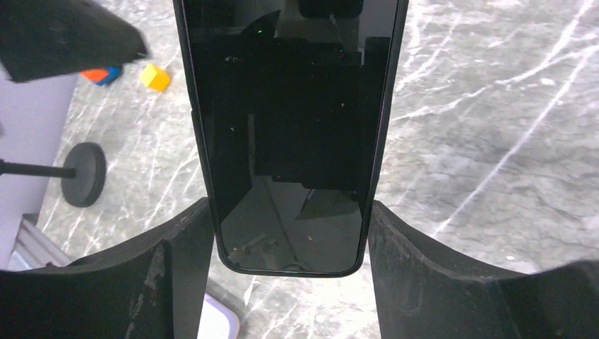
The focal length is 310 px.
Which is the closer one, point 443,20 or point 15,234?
point 443,20

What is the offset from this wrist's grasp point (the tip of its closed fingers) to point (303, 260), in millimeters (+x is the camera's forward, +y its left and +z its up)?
(6, -5, -28)

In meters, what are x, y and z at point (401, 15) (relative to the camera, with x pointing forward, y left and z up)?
(0.097, -0.031, 0.049)

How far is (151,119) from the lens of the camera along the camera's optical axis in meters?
0.45

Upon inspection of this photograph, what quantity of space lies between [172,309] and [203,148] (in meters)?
0.06

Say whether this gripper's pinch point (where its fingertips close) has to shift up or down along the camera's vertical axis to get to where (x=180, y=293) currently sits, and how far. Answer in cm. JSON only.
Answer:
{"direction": "down", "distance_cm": 2.3}

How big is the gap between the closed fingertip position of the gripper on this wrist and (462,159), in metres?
0.17

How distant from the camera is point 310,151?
12.3 centimetres

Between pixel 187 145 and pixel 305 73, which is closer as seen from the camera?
pixel 305 73

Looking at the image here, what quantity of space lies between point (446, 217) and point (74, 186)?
0.55 metres

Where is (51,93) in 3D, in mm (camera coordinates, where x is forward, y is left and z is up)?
(570, 477, 140)

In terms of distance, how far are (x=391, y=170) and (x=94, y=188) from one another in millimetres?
461

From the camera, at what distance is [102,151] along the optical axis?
0.50 meters

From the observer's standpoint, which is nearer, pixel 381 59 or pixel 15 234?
pixel 381 59

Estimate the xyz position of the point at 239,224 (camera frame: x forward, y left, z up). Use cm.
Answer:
(14.4, 3.1, -2.6)

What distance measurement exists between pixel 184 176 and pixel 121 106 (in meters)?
0.20

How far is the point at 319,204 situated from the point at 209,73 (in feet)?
0.23

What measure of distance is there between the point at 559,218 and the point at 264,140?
226 millimetres

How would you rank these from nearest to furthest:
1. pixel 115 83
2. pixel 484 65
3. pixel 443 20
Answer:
pixel 484 65
pixel 443 20
pixel 115 83

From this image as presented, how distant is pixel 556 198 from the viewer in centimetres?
22.0

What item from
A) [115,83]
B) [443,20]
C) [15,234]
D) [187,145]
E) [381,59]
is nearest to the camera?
[381,59]

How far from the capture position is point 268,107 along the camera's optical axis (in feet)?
0.38

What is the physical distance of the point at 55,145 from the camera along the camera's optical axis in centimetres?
59.7

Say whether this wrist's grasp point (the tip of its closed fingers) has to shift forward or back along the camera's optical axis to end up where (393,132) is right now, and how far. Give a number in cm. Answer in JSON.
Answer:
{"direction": "forward", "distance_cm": 13.2}

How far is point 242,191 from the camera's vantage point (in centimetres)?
13.4

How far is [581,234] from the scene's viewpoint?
0.693 feet

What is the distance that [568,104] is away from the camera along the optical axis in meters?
0.22
